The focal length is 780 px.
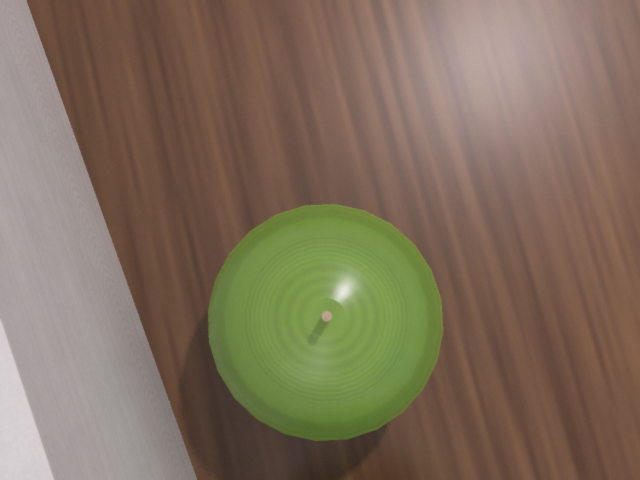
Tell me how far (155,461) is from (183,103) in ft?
0.41

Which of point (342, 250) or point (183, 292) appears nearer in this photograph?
point (342, 250)

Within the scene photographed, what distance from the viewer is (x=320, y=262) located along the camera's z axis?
0.21 meters

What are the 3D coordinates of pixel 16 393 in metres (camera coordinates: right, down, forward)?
(-0.056, 0.028, 0.144)

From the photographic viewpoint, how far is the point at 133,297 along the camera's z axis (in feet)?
0.87

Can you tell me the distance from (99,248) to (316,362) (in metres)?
0.09

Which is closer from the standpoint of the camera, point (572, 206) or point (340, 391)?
point (340, 391)

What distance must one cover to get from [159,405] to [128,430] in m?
0.04

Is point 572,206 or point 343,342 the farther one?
point 572,206

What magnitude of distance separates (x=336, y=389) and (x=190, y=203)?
0.320 ft

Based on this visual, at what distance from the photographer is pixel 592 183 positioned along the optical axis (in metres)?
0.27

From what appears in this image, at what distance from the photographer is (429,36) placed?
0.28 metres

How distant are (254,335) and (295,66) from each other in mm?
112

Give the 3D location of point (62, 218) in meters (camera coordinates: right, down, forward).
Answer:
(-0.071, -0.006, 0.216)

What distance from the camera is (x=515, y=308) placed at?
0.27 metres

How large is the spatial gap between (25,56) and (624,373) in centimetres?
22.1

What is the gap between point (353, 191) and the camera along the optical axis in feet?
0.89

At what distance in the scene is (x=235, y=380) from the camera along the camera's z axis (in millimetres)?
215

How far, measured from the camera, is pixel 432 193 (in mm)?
271

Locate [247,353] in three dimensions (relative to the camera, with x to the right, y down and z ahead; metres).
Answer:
(-0.019, 0.030, 0.207)

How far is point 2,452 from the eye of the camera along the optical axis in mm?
143
